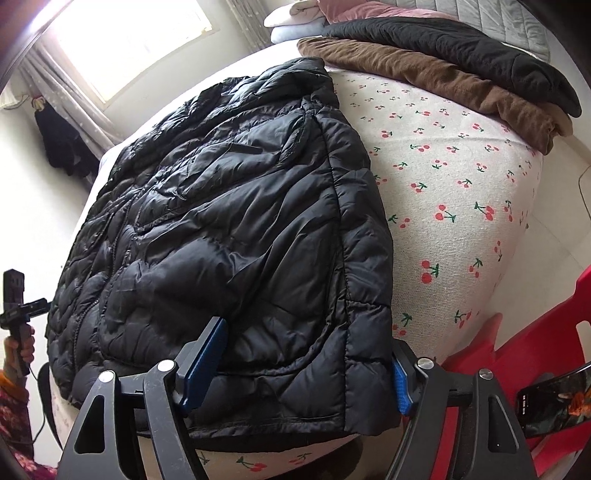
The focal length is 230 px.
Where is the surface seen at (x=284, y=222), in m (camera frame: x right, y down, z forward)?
(-0.007, -0.019, 0.120)

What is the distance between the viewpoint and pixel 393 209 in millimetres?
144

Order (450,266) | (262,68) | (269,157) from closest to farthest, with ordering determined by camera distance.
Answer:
(450,266), (269,157), (262,68)

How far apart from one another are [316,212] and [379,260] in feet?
0.13

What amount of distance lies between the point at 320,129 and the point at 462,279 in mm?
155

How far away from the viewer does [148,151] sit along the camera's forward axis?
319 millimetres

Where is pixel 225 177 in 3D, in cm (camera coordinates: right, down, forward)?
(-5.4, -6.0, 15.6)

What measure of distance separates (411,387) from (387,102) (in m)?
0.30

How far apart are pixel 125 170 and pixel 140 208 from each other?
24.2 cm

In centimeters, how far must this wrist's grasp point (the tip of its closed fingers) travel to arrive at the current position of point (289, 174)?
9.1

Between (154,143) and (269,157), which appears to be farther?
(154,143)

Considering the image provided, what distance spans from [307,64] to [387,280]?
351 millimetres

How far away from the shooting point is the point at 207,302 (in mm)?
114

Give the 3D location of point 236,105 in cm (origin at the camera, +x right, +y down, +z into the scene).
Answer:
(-8.6, -21.5, 26.2)

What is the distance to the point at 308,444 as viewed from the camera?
80 mm

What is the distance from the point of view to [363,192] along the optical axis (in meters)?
0.12

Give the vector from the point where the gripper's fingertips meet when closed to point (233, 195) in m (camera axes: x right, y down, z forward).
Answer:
(-0.042, -0.076, 0.010)

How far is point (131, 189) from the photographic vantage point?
306mm

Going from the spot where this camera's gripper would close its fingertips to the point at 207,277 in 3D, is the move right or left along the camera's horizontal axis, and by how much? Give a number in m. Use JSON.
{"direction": "left", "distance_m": 0.050}

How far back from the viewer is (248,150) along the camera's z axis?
0.17 m

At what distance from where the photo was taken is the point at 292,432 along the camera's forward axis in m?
0.08

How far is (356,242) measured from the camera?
0.352ft

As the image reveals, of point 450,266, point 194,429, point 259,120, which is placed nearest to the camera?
point 194,429

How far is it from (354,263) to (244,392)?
81mm

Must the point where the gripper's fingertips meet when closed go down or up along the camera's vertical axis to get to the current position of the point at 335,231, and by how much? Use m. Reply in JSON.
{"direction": "up", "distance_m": 0.049}

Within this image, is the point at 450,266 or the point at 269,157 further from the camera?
the point at 269,157

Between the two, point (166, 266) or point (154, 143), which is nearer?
point (166, 266)
